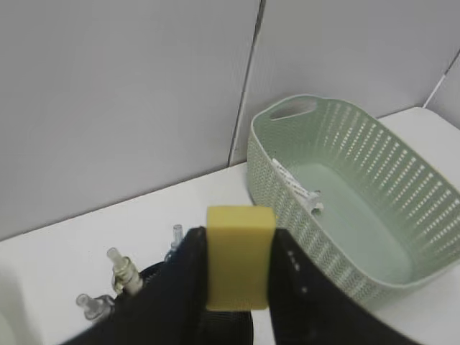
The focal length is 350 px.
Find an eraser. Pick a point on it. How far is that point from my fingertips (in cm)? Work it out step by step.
Where the fingertips would meet: pixel (236, 252), depth ≈ 12.0 cm
Eraser: pixel (238, 267), depth ≈ 10.9 cm
Forward = object depth - fingertip depth = 10.9 - 12.0 = -1.1 cm
Right of the fingertips ≈ 0.0 cm
Down from the fingertips ≈ 0.1 cm
Straight-line distance = sqrt(forward^2 + right^2 + down^2) = sqrt((-1.1)^2 + 0.0^2 + 0.1^2) = 1.1 cm
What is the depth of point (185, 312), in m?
0.073
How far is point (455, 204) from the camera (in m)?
0.327
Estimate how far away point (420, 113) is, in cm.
58.3
